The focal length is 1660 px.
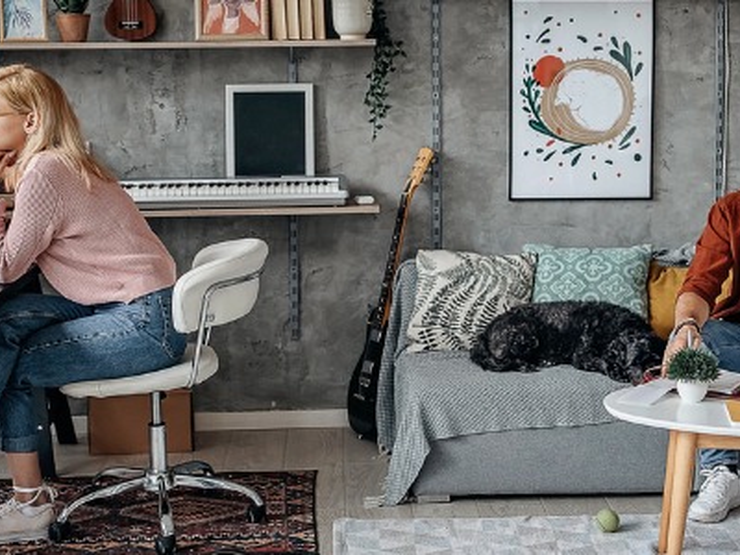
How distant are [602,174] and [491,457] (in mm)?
1265

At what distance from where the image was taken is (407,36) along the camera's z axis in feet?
17.4

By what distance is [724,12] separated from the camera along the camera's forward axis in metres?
5.31

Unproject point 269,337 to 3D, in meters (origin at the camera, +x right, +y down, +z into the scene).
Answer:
(-0.33, 0.20, 5.52)

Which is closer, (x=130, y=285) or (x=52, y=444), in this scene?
(x=130, y=285)

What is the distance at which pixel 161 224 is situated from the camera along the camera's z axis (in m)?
5.42

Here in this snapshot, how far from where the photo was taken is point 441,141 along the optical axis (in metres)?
5.36

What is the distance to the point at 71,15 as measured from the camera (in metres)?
5.08

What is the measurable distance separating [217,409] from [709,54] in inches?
78.2

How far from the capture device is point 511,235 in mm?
5432

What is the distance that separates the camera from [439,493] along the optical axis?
453 cm

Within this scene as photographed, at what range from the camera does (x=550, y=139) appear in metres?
5.36

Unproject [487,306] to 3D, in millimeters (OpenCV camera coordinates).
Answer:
(358, 87, 5066)

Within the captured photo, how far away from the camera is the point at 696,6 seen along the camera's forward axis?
531cm

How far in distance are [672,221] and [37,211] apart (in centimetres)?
233

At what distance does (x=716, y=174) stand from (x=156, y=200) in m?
1.82

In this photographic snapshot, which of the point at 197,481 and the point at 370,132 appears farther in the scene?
the point at 370,132

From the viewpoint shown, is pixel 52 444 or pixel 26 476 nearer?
pixel 26 476

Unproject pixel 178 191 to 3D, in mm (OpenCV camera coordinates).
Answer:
(-585, -263, 5091)

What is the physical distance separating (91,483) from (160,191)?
94 cm

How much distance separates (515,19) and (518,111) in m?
0.29
